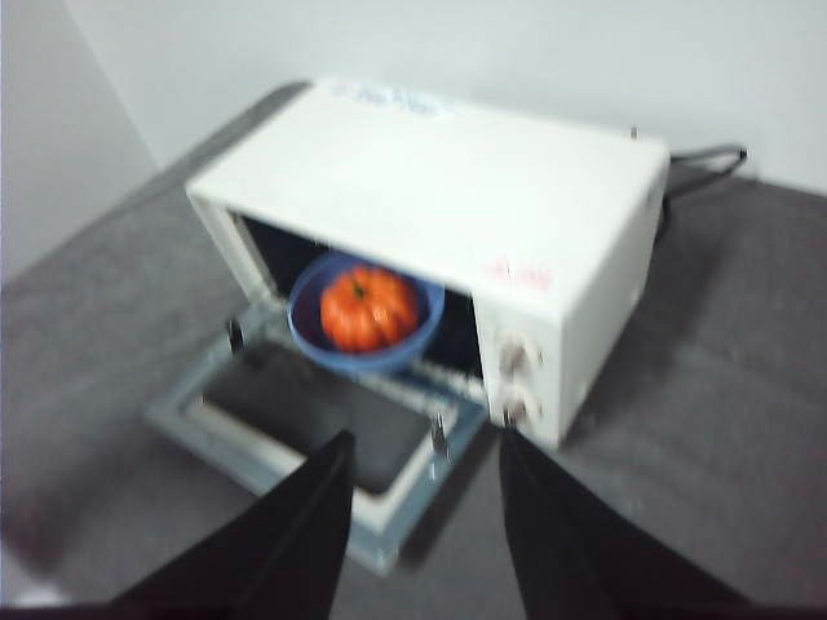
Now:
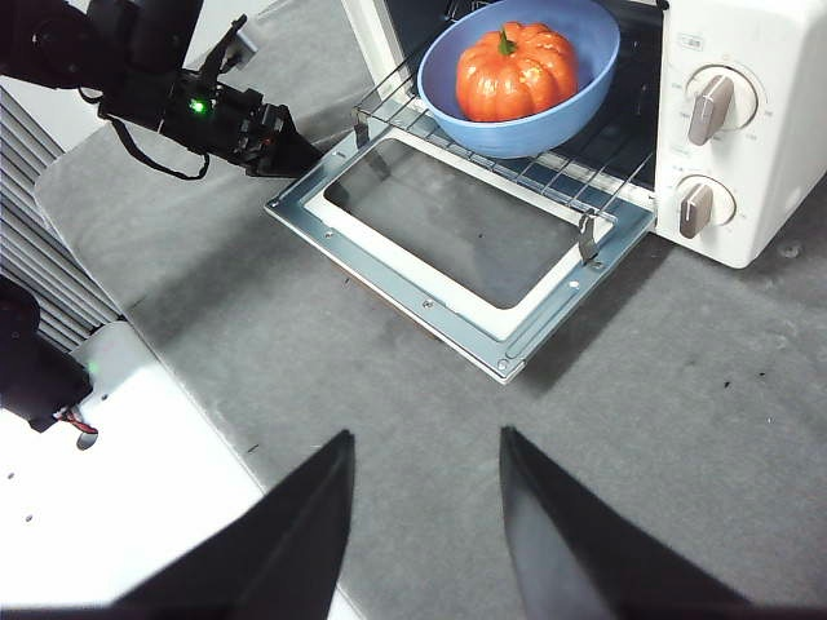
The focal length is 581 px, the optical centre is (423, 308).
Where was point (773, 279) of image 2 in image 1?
[577, 448]
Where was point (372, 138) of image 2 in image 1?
[246, 342]
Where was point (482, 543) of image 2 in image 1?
out of view
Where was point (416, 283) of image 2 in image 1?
hidden
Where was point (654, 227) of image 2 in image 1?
[488, 420]
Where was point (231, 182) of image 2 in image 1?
[104, 381]
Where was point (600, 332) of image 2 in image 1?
[457, 507]
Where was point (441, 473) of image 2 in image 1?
out of view
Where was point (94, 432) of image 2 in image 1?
out of view
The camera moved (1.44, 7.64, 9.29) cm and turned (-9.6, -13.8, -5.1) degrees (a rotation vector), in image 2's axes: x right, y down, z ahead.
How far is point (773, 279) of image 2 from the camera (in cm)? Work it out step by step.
Match in image 1: (577, 448)
Lens distortion: small
Without the rotation = (577, 448) rotated by (9.6, 13.8, 5.1) degrees = (723, 377)
Parallax in y = 377 - 279 = 98 px
Pixels from centre = 377 - 308 = 69 px
Depth = (focal length · move down - pixels from centre · move ahead) / parallax = (581 · 7.64 - 69 · 9.29) / 98 = (4438.84 - 641.01) / 98 = 3797.83 / 98 = 38.8 cm
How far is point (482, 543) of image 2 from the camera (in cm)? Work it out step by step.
Match in image 1: out of view, so can't triangulate
Depth ≈ 35.3 cm
